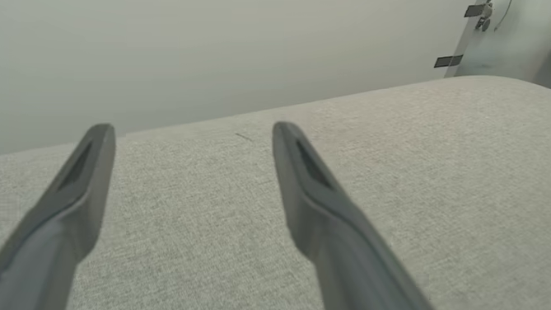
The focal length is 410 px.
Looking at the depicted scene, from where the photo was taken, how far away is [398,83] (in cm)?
77.1

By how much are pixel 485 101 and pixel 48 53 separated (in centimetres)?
49.4

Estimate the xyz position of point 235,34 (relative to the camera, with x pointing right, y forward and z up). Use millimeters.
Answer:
(-51, 537, 165)

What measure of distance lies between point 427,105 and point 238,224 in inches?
11.40

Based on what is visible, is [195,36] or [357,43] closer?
[195,36]

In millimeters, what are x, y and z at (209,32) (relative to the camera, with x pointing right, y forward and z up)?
(-84, 515, 163)

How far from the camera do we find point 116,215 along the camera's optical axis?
22.6cm

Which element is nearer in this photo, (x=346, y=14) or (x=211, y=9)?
(x=211, y=9)

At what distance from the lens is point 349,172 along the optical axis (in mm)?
309

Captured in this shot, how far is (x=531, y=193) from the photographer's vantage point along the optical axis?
0.330 metres

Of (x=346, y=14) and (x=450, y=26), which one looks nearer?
(x=346, y=14)

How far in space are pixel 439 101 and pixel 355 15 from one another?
0.737 ft

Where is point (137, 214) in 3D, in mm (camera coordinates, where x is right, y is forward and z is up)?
(-81, 231, -36)

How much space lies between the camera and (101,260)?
198 mm

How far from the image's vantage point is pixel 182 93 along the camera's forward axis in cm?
54.9

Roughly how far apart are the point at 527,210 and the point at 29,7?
18.80 inches

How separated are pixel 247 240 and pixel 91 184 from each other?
162mm

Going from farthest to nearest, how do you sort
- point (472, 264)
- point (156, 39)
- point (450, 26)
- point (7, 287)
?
point (450, 26), point (156, 39), point (472, 264), point (7, 287)

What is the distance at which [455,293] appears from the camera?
0.235m

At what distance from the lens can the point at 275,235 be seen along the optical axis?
0.239m

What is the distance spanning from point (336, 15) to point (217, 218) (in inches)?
17.94

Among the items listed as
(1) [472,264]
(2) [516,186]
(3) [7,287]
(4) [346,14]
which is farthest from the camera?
(4) [346,14]

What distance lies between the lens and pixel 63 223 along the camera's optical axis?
6.8cm
